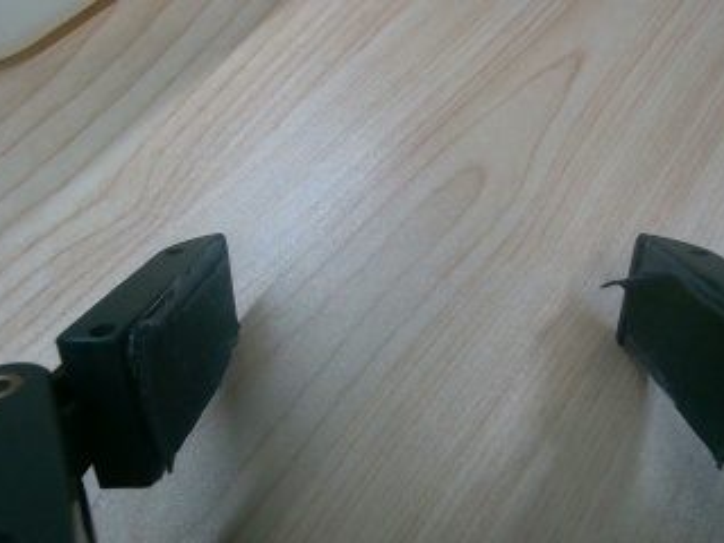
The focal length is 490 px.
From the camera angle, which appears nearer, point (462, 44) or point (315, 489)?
point (315, 489)

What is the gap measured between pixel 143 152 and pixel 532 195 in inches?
3.72

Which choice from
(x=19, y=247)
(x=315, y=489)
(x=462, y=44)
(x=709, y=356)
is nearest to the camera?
(x=709, y=356)

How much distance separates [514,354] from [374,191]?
0.048 metres

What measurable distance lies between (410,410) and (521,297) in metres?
0.033

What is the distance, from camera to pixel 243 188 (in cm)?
11.7

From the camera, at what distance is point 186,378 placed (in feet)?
0.242

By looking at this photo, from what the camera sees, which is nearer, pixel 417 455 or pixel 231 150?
pixel 417 455

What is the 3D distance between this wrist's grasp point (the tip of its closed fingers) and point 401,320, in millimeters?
14

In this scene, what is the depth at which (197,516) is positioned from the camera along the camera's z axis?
0.290ft

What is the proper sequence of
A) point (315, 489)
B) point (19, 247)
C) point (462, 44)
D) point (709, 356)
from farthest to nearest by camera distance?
point (462, 44) > point (19, 247) > point (315, 489) > point (709, 356)

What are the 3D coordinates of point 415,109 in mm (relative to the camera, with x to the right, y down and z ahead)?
(14, -41, 125)

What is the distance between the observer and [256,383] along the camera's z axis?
0.098m

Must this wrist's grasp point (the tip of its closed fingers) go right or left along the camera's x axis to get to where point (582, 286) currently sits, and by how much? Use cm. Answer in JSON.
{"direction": "right", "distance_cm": 3.0}

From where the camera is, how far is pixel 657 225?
0.354ft

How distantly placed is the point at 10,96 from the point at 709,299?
0.537 feet

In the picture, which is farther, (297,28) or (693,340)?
(297,28)

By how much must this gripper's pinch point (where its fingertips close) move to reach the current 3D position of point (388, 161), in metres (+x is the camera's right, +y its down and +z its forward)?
(-0.011, -0.033, 0.006)

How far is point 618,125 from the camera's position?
0.394 feet

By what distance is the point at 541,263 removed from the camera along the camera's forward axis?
0.345ft

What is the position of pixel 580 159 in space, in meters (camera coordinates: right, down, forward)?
(0.053, -0.027, 0.116)

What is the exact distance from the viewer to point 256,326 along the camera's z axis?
10.2cm

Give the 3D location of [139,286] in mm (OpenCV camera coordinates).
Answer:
(-32, 2, 72)

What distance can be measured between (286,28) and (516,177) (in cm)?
7.8

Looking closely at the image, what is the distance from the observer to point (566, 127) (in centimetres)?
12.0

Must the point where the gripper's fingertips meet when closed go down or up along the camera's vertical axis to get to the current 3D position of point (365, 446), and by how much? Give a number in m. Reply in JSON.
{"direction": "down", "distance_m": 0.026}

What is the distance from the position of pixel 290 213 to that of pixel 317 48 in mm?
53
